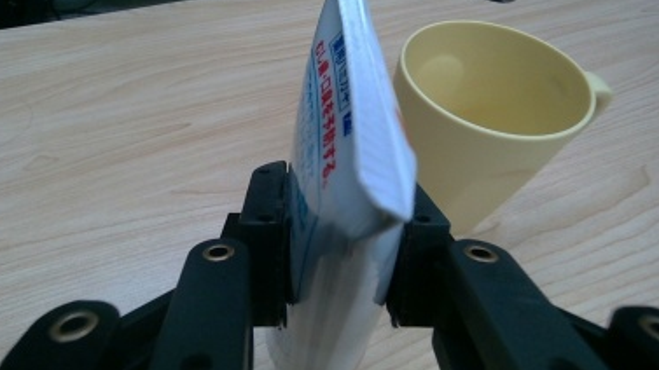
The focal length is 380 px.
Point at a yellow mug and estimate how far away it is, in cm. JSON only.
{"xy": [499, 98], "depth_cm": 21.7}
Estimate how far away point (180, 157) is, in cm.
26.4
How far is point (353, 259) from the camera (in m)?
0.070
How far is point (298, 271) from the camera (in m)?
0.081
